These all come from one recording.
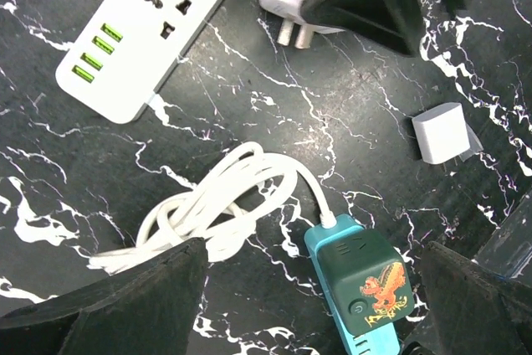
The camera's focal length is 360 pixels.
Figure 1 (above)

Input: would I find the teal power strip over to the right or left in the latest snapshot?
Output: right
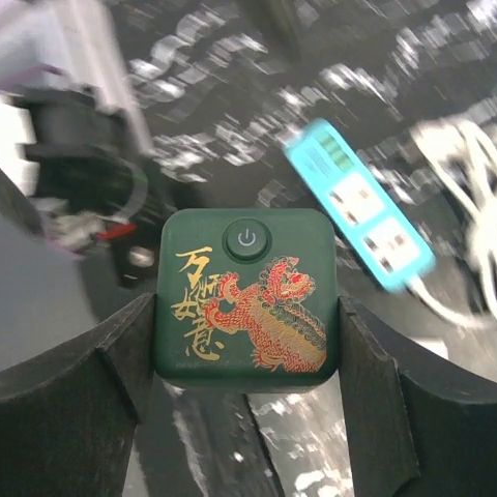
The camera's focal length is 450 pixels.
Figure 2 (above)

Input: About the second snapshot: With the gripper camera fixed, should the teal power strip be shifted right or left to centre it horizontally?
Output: left
